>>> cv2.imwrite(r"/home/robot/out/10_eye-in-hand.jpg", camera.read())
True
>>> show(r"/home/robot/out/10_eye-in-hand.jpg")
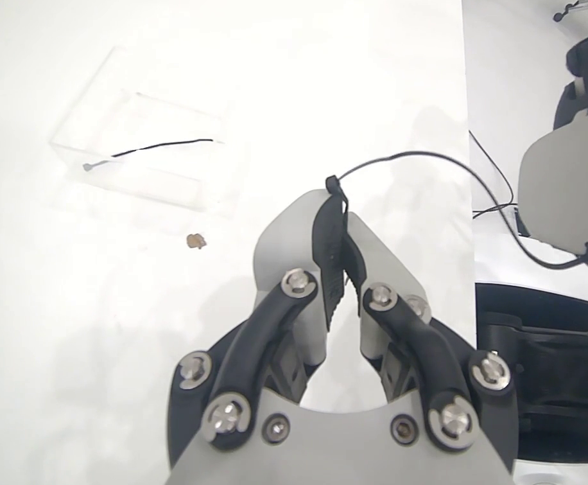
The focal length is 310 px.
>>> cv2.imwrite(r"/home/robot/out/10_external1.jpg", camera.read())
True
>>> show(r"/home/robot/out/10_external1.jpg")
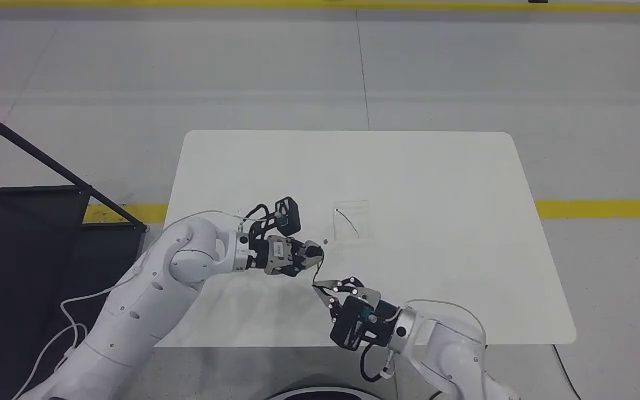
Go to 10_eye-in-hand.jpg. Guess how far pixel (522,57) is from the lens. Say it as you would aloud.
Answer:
one thousand five hundred sixteen millimetres
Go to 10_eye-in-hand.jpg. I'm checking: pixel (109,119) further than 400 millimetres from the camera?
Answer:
no
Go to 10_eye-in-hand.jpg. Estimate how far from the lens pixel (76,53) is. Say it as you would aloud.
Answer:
two hundred sixty-four millimetres
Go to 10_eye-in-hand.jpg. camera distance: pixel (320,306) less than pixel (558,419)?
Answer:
yes
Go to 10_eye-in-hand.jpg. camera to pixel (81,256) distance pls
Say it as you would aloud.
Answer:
two hundred twenty millimetres
